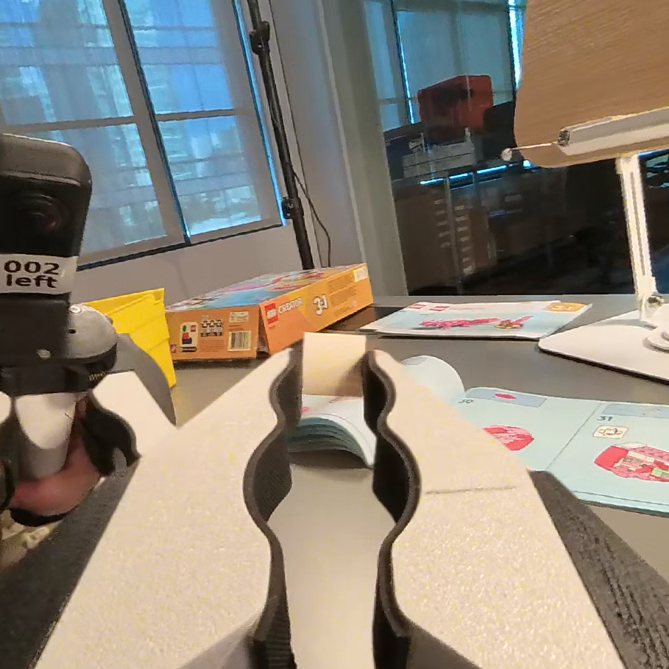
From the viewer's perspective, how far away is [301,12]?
3.78 metres

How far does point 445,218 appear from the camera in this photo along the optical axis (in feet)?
13.68

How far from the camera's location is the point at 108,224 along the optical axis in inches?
132.66

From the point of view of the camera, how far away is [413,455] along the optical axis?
97 mm

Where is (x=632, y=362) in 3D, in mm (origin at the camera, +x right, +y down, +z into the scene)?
(218, 25, 436)

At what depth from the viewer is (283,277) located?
88.5 centimetres

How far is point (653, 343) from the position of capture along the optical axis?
45.8cm

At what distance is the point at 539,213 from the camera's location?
182.33 inches

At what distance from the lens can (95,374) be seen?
0.28 metres

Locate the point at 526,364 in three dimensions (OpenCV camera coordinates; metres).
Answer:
(0.158, 0.029, 0.489)

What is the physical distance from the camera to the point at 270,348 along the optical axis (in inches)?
26.67

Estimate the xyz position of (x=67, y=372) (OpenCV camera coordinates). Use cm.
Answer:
(-12.6, 2.0, 27.9)
